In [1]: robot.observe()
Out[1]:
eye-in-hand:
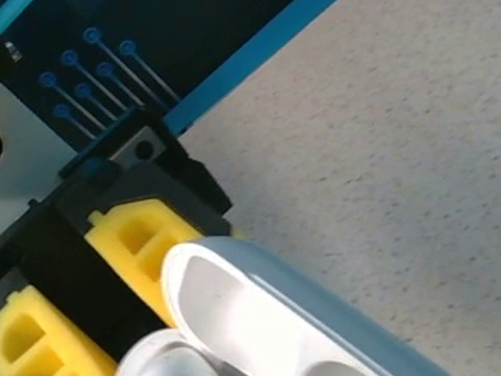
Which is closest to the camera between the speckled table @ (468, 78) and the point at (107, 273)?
The point at (107, 273), by the look of it.

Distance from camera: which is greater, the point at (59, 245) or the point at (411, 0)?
That's the point at (411, 0).

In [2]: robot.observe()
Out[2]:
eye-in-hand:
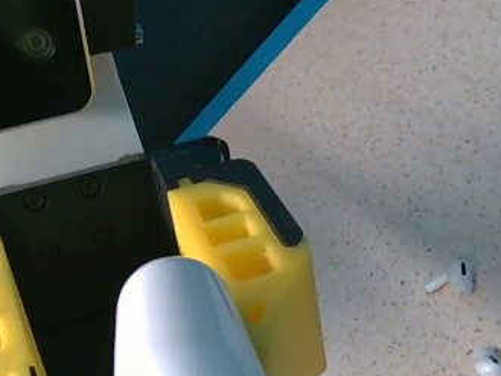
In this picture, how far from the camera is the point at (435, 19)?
The point at (435, 19) sits about 575 mm away.

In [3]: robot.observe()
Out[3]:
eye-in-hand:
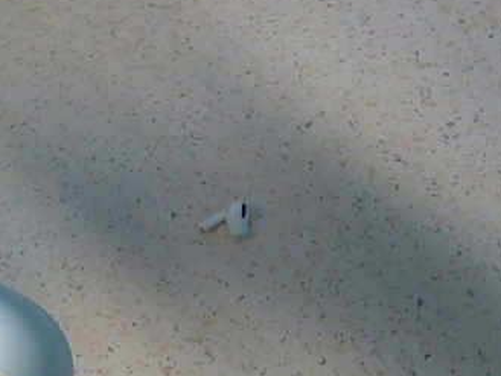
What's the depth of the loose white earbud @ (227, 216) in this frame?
About 357 mm from the camera.

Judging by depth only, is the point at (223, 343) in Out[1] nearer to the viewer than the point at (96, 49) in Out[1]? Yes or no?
Yes.

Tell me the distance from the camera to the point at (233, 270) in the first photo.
I'd say 92 mm.

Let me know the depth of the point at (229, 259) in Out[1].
The depth is 94 mm.

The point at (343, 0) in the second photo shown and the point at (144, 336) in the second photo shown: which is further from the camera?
The point at (343, 0) in the second photo shown is deeper.

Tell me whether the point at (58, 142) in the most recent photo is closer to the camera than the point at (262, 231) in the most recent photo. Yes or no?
No.

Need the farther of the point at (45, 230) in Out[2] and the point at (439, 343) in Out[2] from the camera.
Farther: the point at (439, 343) in Out[2]

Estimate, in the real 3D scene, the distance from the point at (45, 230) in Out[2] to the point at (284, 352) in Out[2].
Estimated: 83 mm.

